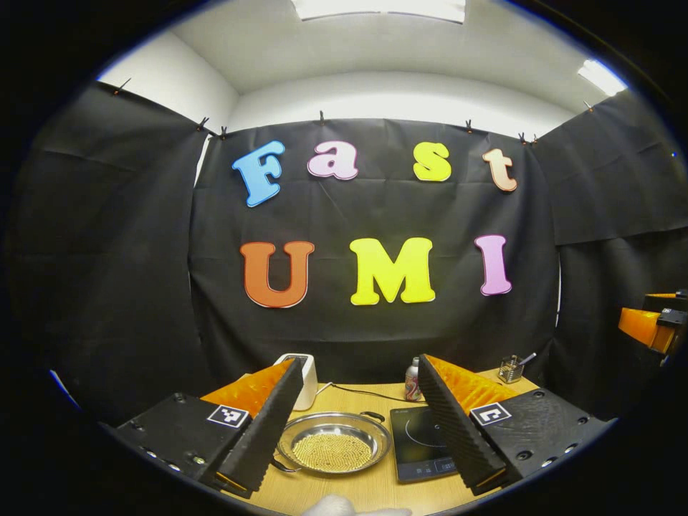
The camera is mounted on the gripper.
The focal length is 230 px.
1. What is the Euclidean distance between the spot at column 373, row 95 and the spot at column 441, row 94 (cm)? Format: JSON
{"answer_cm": 48.8}
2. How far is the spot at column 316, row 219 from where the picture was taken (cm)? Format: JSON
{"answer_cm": 92.9}
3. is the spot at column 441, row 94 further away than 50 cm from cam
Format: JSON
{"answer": true}
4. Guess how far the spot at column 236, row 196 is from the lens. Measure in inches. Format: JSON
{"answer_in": 38.0}
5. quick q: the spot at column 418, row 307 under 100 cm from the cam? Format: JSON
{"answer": true}
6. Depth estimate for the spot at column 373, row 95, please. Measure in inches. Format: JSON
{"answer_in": 45.0}
